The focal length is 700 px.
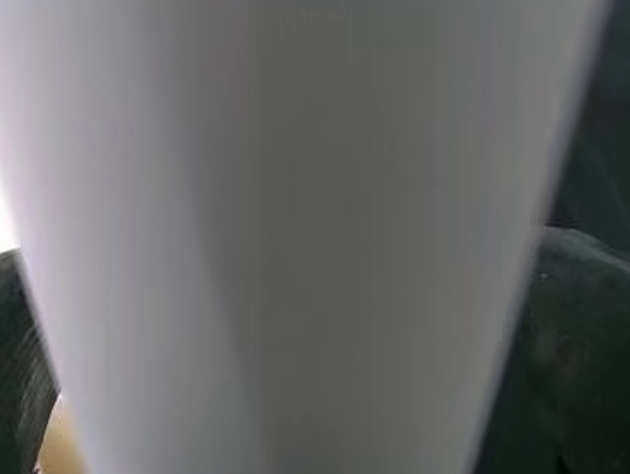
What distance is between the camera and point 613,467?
0.240ft

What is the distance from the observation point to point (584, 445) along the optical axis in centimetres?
7.6

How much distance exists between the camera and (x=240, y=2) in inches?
1.96

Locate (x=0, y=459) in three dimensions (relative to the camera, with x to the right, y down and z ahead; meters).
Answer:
(-0.030, 0.021, 0.065)

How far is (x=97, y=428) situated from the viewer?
68 millimetres

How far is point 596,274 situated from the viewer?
76 millimetres

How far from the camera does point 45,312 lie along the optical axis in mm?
71

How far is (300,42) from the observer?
0.05 metres

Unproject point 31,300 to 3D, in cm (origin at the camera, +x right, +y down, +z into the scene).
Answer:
(-2.9, 0.7, 6.9)

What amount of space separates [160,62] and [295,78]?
11 mm

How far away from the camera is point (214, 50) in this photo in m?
0.05

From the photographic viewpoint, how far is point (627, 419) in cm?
7.2

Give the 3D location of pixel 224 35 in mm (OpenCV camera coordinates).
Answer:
(-7, -15, 51)
